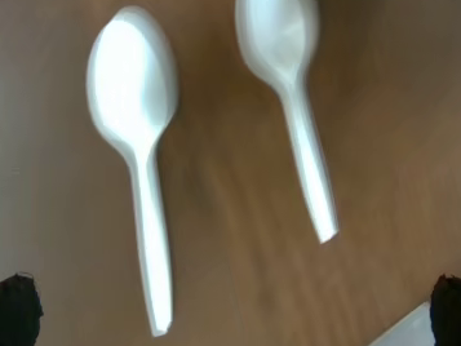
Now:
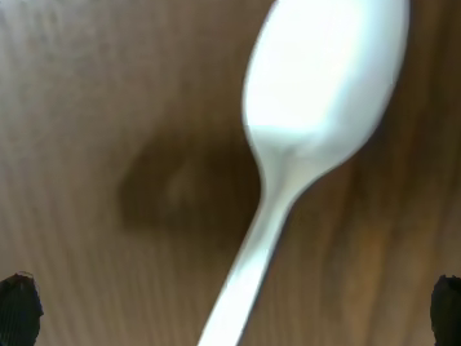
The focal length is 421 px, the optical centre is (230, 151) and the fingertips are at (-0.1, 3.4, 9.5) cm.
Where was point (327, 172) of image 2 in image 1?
[161, 133]
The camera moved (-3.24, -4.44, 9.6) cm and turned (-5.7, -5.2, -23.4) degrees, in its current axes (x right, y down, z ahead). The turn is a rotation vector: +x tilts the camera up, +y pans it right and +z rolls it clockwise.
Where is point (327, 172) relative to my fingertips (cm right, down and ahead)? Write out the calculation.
Same point in image 1: (161, 133)
Lens distortion: small
Corrected for the turn = (161, 133) rotated by (5.7, 5.2, 23.4) degrees = (219, 74)
Disparity in x = 219 - 327 = -108 px
Pixels from centre = 219 - 230 = -11 px
Depth = (focal length · move right - pixels from centre · move ahead) / disparity = (421 · (-3.24) - (-11) · 9.6) / (-108) = (-1364.04 - (-105.6)) / (-108) = -1258.44 / (-108) = 11.7 cm
Right of the camera = (x - centre x) · depth / focal length = (327 - 230) · 11.7 / 421 = 2.7 cm
Down from the camera = (y - centre y) · depth / focal length = (172 - 151) · 11.7 / 421 = 0.6 cm
Offset = (right, down, depth) - fingertips = (2.7, 0.6, 11.7) - (-0.1, 3.4, 9.5) = (2.8, -2.8, 2.2) cm
Between the fingers? no
